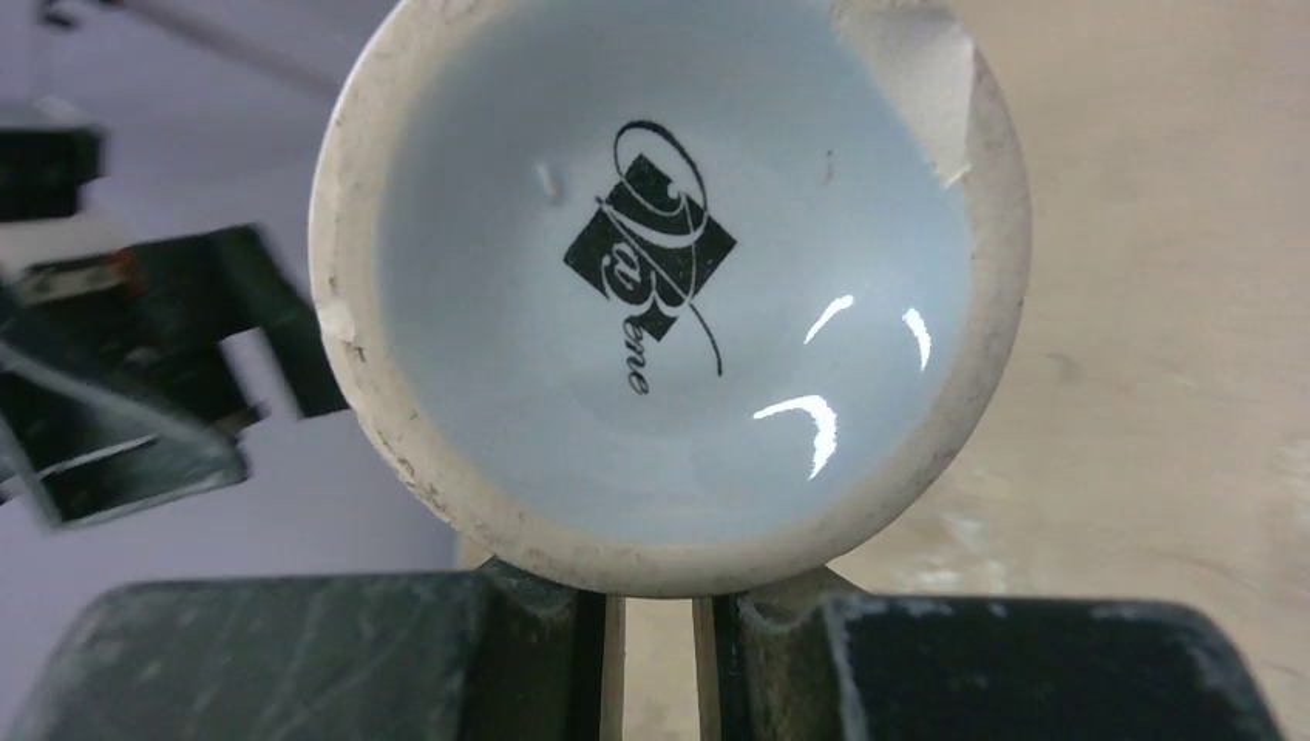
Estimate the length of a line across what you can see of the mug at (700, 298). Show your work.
True size ≈ 8.3 cm
Opposite edges: (315, 298), (1021, 298)
Apparent size = 1021 - 315 = 706 px
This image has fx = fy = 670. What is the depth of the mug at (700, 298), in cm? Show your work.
Distance from the camera = focal length · true size / apparent size = 670 · 8.3 / 706 = 7.9 cm
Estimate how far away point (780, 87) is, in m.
0.08
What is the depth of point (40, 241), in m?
0.27
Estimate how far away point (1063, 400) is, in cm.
37.6
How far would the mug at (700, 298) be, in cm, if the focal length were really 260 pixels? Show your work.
Distance from the camera = focal length · true size / apparent size = 260 · 8.3 / 706 = 3.1 cm
